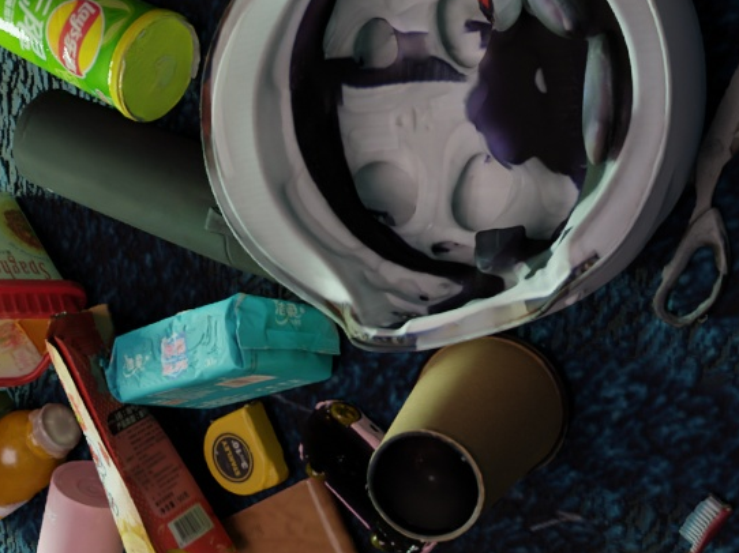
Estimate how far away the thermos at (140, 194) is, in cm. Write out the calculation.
Opposite edges: (15, 166), (264, 270)
Actual size across the view ~ 17.2 cm
Size in pixels = sqrt((264 - 15)**2 + (270 - 166)**2) = 270 px
Focal length ~ 1250 px
Depth = focal length * actual size / size in pixels = 1250 * 17.2 / 270 = 79.6 cm
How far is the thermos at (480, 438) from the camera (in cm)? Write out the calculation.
Opposite edges: (376, 509), (547, 357)
Actual size across the view ~ 12.5 cm
Size in pixels = sqrt((547 - 376)**2 + (509 - 357)**2) = 229 px
Depth = focal length * actual size / size in pixels = 1250 * 12.5 / 229 = 68.2 cm
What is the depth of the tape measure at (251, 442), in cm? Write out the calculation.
Opposite edges: (227, 413), (261, 493)
Actual size across the view ~ 5.9 cm
Size in pixels = sqrt((261 - 227)**2 + (493 - 413)**2) = 87 px
Depth = focal length * actual size / size in pixels = 1250 * 5.9 / 87 = 84.8 cm
